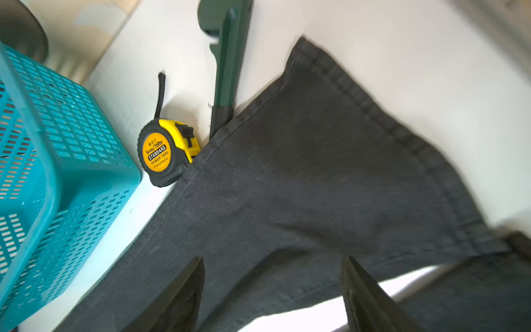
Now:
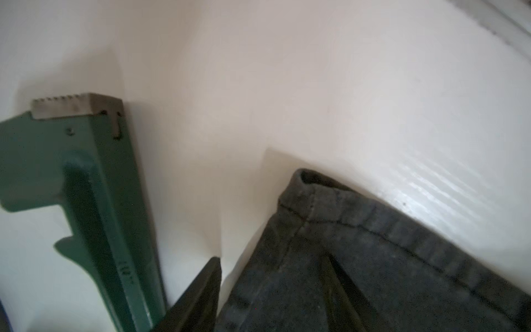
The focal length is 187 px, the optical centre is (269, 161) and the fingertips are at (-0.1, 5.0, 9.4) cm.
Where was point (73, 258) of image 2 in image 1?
[214, 51]
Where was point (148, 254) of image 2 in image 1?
[238, 64]
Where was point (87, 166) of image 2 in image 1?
[234, 16]
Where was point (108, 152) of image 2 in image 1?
[242, 15]
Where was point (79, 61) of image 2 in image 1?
out of view
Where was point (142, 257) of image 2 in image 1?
[236, 67]
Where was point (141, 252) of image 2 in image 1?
[236, 65]
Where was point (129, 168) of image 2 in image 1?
[245, 27]
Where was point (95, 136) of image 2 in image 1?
[242, 3]
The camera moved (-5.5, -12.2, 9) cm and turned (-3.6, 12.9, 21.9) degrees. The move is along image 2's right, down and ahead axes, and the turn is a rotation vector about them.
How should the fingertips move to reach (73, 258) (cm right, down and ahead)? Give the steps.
Same point in image 1: (214, 51)
Lens distortion: small, but non-square pixels can throw off triangulation
Depth by eye ≈ 8.2 cm
Right of the camera ≈ -8.7 cm
Down from the camera ≈ 4.0 cm
Offset = (right, down, depth) - fingertips = (-8.7, 4.0, 8.2) - (-0.1, 5.0, 9.4) = (-8.6, -1.0, -1.2) cm
Between the fingers? no
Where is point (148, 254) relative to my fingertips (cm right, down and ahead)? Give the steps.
Same point in image 1: (238, 64)
Lens distortion: small, but non-square pixels can throw off triangulation
Depth by eye ≈ 9.5 cm
Right of the camera ≈ -6.2 cm
Down from the camera ≈ 4.5 cm
Offset = (right, down, depth) - fingertips = (-6.2, 4.5, 9.5) - (-0.1, 5.0, 9.4) = (-6.1, -0.5, 0.1) cm
Between the fingers? no
